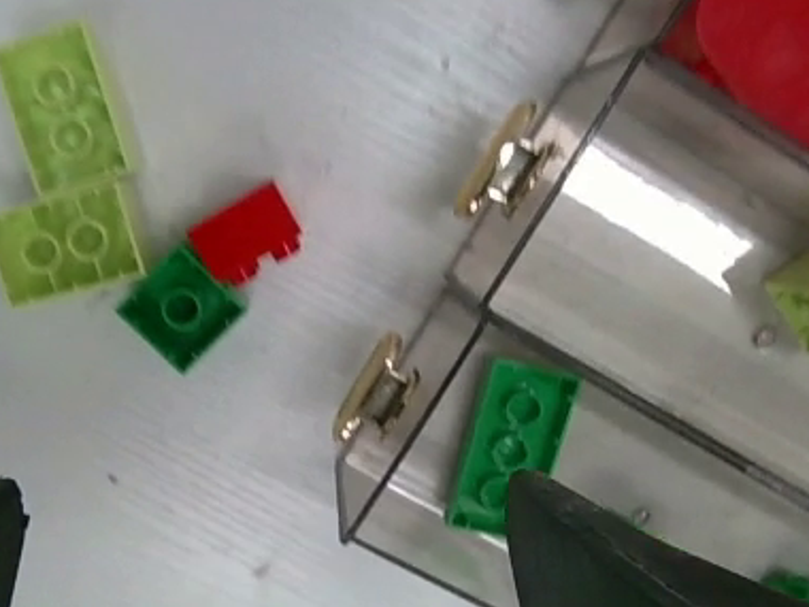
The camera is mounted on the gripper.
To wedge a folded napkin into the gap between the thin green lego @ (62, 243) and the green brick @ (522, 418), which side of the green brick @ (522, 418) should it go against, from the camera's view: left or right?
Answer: left
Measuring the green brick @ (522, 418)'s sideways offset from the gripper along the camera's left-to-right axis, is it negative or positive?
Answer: positive
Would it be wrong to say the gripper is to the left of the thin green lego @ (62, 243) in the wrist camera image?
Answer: yes
